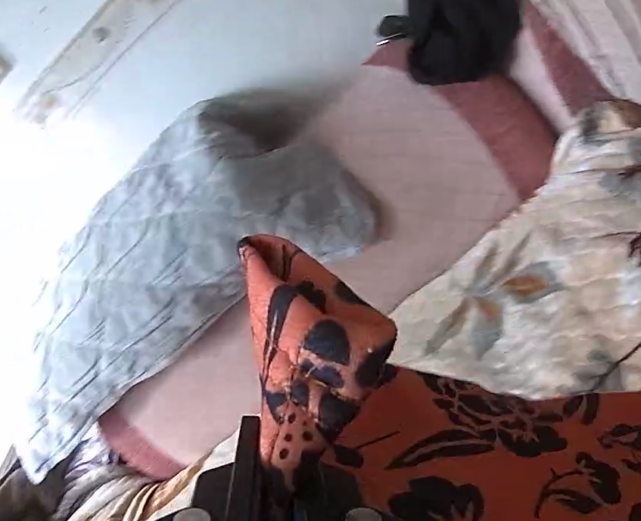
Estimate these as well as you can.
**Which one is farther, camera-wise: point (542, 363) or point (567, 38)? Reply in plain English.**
That would be point (567, 38).

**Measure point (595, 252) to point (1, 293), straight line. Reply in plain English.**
104.5 cm or so.

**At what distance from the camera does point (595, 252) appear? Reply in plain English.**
Maybe 40.1 cm.

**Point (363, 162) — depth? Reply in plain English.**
About 58.2 cm from the camera.

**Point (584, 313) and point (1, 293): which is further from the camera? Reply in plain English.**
Point (1, 293) is farther.

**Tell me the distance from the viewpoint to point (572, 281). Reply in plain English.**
Estimated at 39.9 cm.

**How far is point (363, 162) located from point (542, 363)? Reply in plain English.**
About 33.3 cm.

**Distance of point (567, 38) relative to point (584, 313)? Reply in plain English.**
Estimated: 34.2 cm.

